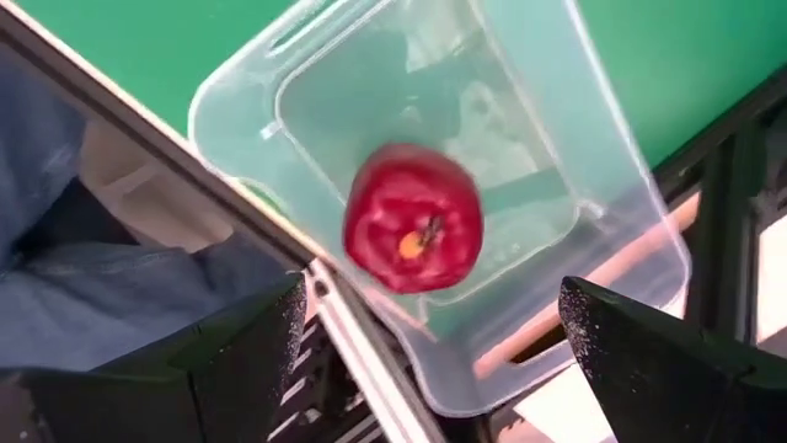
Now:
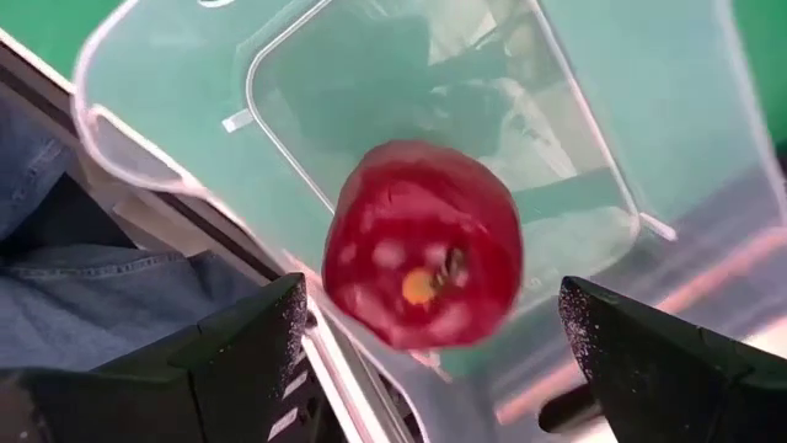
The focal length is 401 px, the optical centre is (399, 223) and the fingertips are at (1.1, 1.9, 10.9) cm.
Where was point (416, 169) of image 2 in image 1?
[409, 164]
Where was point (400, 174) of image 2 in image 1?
[397, 168]
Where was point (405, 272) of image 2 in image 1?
[401, 235]
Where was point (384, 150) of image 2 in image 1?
[385, 151]
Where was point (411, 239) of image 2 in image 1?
[405, 212]
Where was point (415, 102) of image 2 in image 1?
[399, 107]
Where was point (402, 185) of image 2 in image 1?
[399, 175]
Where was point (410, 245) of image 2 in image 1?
[404, 216]
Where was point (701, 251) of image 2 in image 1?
[625, 227]
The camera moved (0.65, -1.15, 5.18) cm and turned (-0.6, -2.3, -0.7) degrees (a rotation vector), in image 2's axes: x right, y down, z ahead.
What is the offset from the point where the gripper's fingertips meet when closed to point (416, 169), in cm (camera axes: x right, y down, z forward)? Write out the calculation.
In image 1: (409, 164)
Lens distortion: small
Without the rotation = (409, 164) rotated by (0.6, 2.3, 0.7) degrees = (426, 160)
Shift in x = 426 - 416 = 10 px
Pixels from centre = 426 - 399 = 27 px
Depth = (focal length · move right - pixels from centre · move ahead) / shift = (401 · 0.65 - 27 · 5.18) / 10 = (260.65 - 139.86) / 10 = 120.79 / 10 = 12.1 cm
Right of the camera = (x - centre x) · depth / focal length = (416 - 399) · 12.1 / 401 = 0.5 cm
Down from the camera = (y - centre y) · depth / focal length = (169 - 223) · 12.1 / 401 = -1.6 cm
Offset = (right, down, depth) - fingertips = (0.5, -1.6, 12.1) - (1.1, 1.9, 10.9) = (-0.6, -3.5, 1.2) cm
Between the fingers? no
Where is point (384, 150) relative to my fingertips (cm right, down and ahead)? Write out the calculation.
In image 1: (385, 151)
Lens distortion: small
Without the rotation = (385, 151) rotated by (0.6, 2.3, 0.7) degrees = (402, 147)
Shift in x = 402 - 384 = 18 px
Pixels from centre = 402 - 399 = 3 px
Depth = (focal length · move right - pixels from centre · move ahead) / shift = (401 · 0.65 - 3 · 5.18) / 18 = (260.65 - 15.54) / 18 = 245.11 / 18 = 13.6 cm
Right of the camera = (x - centre x) · depth / focal length = (384 - 399) · 13.6 / 401 = -0.5 cm
Down from the camera = (y - centre y) · depth / focal length = (150 - 223) · 13.6 / 401 = -2.5 cm
Offset = (right, down, depth) - fingertips = (-0.5, -2.5, 13.6) - (1.1, 1.9, 10.9) = (-1.6, -4.4, 2.7) cm
Between the fingers? no
